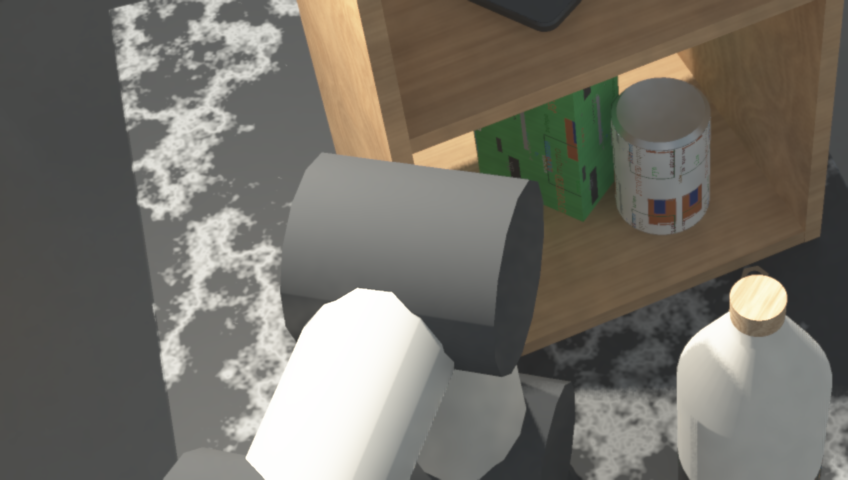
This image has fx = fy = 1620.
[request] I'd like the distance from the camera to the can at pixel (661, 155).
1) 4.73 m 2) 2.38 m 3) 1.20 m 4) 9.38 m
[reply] 3) 1.20 m
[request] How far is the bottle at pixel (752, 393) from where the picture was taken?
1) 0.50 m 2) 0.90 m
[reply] 2) 0.90 m
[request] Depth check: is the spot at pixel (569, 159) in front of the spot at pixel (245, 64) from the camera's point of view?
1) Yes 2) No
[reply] 1) Yes
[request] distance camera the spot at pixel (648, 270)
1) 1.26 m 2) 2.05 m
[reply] 1) 1.26 m
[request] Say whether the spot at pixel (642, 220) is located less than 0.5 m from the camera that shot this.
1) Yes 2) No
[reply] 2) No
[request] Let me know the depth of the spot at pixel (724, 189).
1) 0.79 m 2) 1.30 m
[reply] 2) 1.30 m
